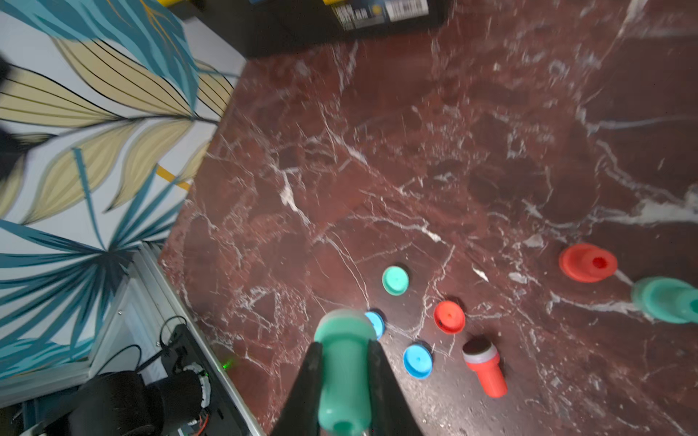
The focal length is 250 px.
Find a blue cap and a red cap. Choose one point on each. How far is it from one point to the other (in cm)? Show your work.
Blue cap: pixel (418, 360), depth ≈ 23.5 cm
Red cap: pixel (449, 317), depth ≈ 22.8 cm
Difference in the image plane ≈ 5.0 cm
Depth difference = 23.5 − 22.8 = 0.7 cm
Distance = √(difference in the image plane² + depth difference²) = √(5.0² + 0.7²) = 5.0 cm
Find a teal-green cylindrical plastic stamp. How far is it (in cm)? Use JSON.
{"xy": [345, 330], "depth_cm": 9.3}
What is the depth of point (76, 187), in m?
0.399
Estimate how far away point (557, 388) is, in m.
0.189
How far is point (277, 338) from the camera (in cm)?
31.9
